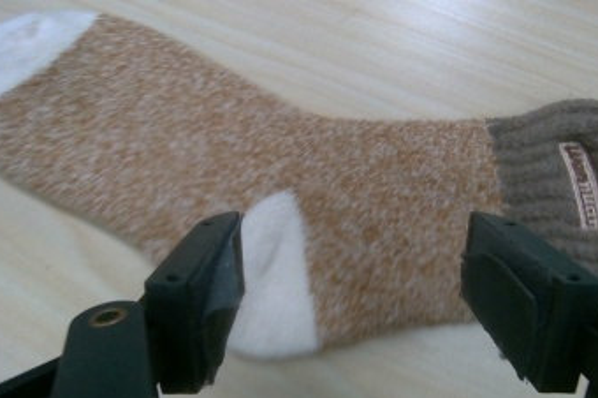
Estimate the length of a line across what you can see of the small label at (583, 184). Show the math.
Real span ≈ 3.9 cm
Opposite edges: (572, 143), (596, 228)
Span in the image = √((596 − 572)² + (228 − 143)²) = 88 px
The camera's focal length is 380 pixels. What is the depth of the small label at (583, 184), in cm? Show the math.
Depth = focal length × real span ÷ span in the image = 380 × 3.9 ÷ 88 = 16.8 cm
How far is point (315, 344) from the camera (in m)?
0.151
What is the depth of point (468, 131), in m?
0.178
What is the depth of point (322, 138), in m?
0.179
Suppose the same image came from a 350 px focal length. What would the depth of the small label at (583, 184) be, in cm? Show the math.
Depth = focal length × real span ÷ span in the image = 350 × 3.9 ÷ 88 = 15.5 cm
